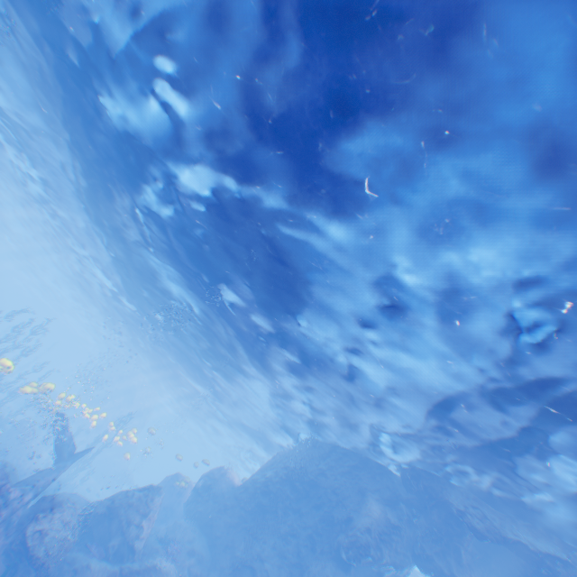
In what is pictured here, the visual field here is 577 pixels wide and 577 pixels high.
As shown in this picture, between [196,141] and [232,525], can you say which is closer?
[196,141]

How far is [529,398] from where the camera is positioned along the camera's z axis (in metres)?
8.20

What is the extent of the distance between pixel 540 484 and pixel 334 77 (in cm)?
1427

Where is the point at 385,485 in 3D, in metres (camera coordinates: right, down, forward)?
(5.25, 10.67, 15.62)

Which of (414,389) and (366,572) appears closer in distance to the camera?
(414,389)

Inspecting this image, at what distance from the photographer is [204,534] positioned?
1797 cm

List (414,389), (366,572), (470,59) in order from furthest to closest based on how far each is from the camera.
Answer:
(366,572), (414,389), (470,59)

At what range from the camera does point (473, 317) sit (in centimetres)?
770

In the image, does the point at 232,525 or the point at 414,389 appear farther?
the point at 232,525

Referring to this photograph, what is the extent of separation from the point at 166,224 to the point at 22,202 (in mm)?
22359

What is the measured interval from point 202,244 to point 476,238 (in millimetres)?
10608

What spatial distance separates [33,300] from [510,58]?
105 meters

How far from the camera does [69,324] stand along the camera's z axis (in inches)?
2502

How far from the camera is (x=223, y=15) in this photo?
6742mm

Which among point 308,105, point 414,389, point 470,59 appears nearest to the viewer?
point 470,59

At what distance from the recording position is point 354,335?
35.9 ft

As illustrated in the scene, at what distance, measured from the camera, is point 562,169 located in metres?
5.06

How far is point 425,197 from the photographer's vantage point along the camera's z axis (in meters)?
6.61

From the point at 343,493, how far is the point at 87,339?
65766 mm

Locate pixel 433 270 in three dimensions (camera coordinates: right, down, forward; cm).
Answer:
(379, -46, 756)

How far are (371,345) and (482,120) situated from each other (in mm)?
7540

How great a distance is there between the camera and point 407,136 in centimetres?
609

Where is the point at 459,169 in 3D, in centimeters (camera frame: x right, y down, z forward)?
(350, -245, 591)
